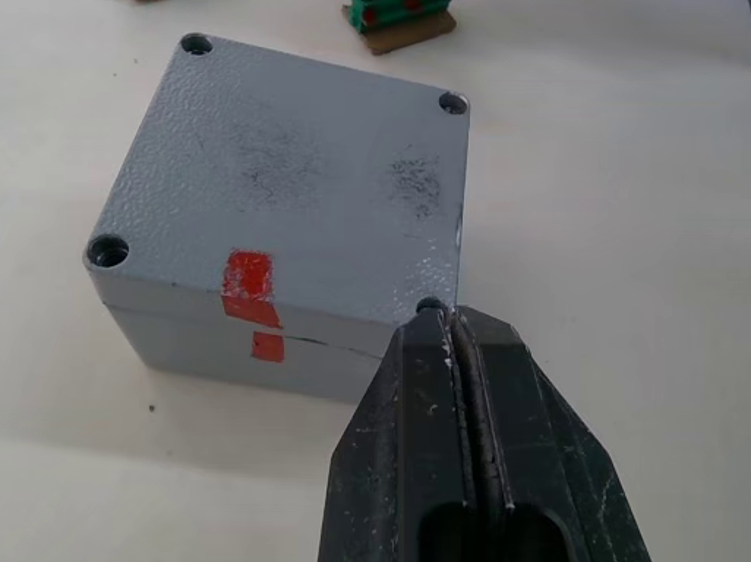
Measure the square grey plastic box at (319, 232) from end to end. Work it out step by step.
Physical size ≈ 7.4 cm
Edges: (113, 186), (457, 264)
Apparent size = √((457 − 113)² + (264 − 186)²) = 353 px
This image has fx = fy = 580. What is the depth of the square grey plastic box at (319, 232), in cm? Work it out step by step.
Depth = focal length × physical size ÷ apparent size = 580 × 7.4 ÷ 353 = 12.2 cm
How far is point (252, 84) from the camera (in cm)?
13.8
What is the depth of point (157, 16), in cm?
22.0
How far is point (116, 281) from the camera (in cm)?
11.0
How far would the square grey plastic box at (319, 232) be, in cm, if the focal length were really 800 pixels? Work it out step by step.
Depth = focal length × physical size ÷ apparent size = 800 × 7.4 ÷ 353 = 16.8 cm
